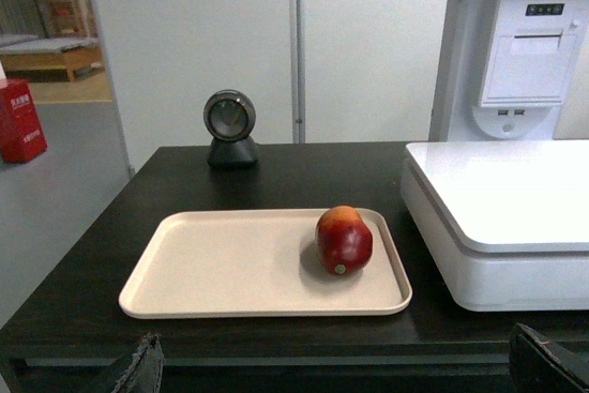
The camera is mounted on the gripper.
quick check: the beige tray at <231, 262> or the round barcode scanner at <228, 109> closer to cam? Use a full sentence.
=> Weighing the beige tray at <231, 262> against the round barcode scanner at <228, 109> for camera distance, the nearer is the beige tray.
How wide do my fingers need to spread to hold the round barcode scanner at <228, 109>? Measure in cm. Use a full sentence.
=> The breadth of the round barcode scanner at <228, 109> is about 7.9 cm.
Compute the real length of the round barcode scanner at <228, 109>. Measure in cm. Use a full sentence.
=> From one end to the other, the round barcode scanner at <228, 109> is roughly 13.0 cm.
